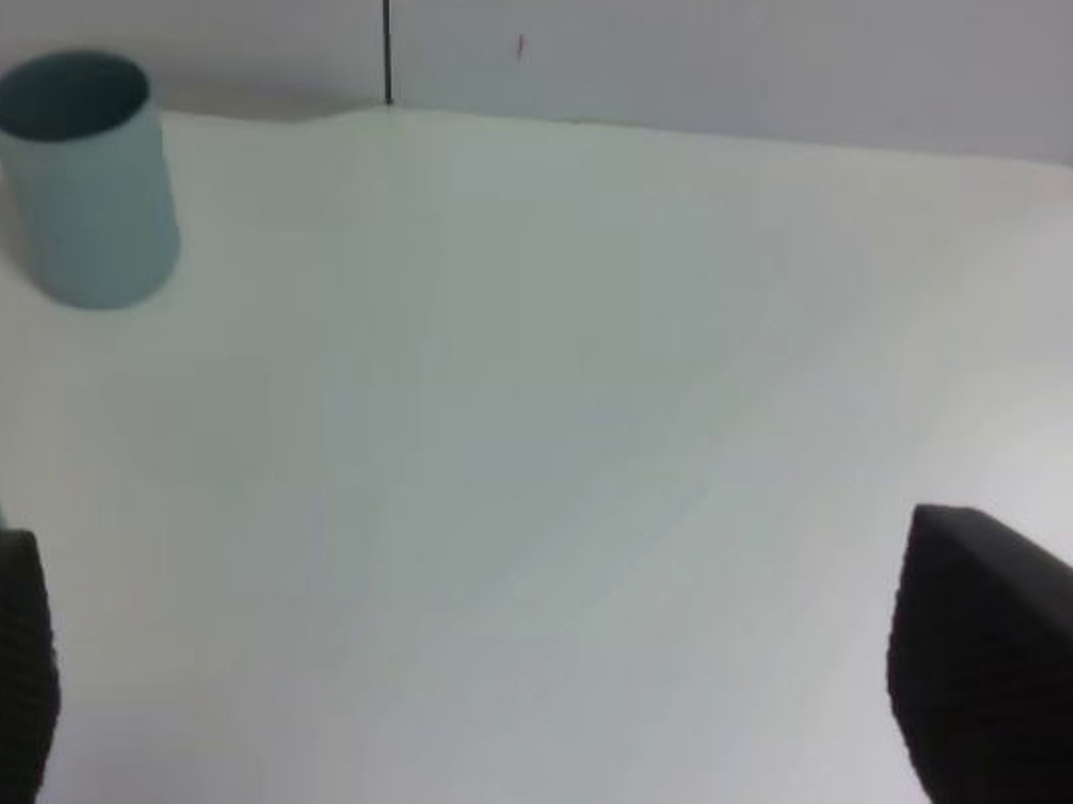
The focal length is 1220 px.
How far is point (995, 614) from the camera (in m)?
0.097
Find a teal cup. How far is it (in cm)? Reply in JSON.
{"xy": [97, 101], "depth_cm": 56.0}
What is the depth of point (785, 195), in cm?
68.6
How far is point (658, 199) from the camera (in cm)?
67.7
